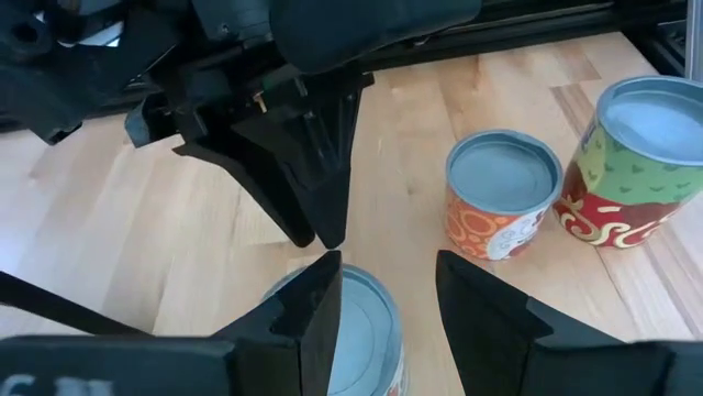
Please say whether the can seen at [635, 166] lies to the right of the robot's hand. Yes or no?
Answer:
yes
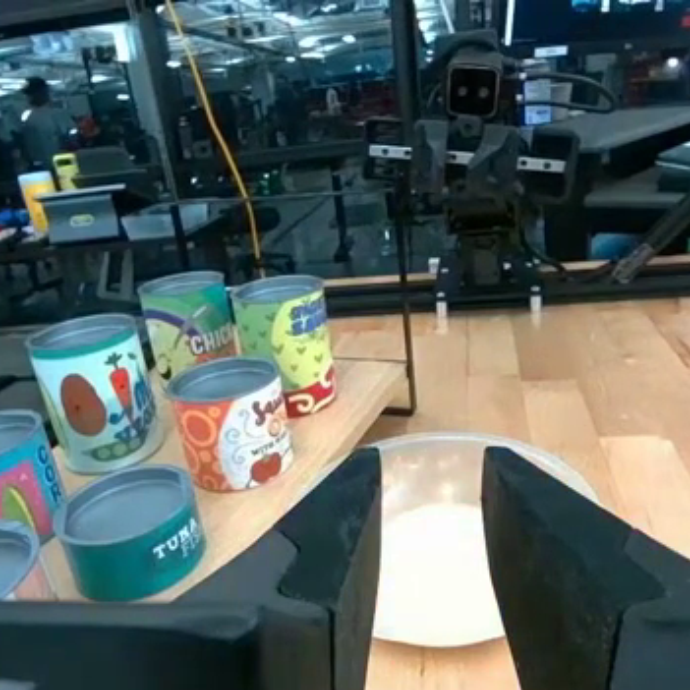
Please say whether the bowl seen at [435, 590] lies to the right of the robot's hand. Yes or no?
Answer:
yes
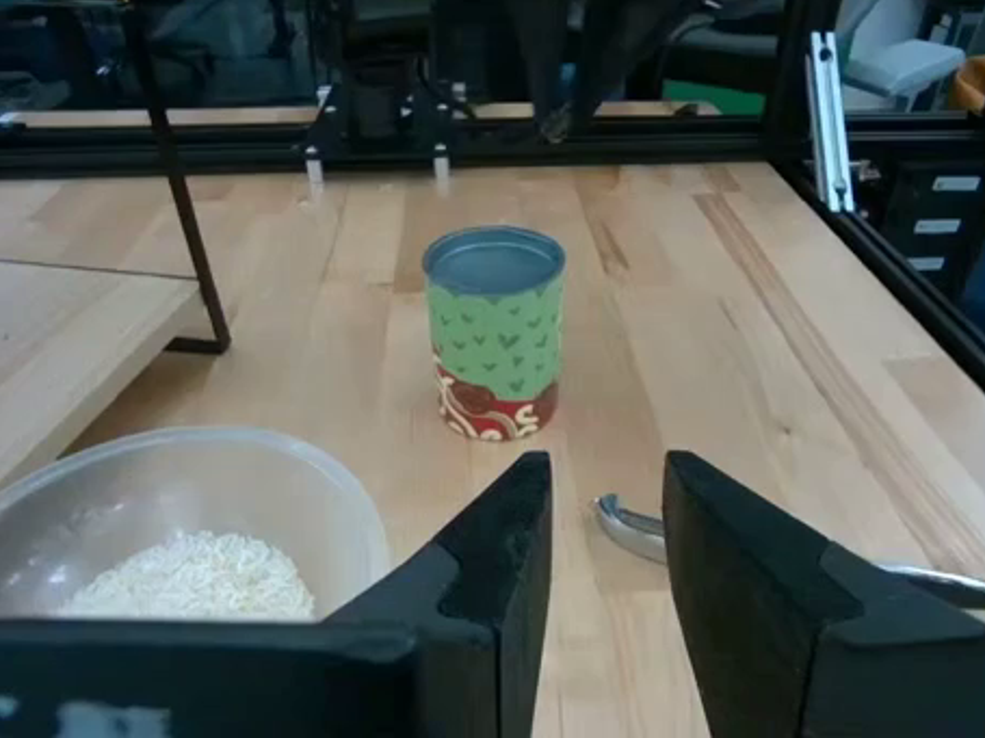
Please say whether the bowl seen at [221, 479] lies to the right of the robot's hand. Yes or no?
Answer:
no
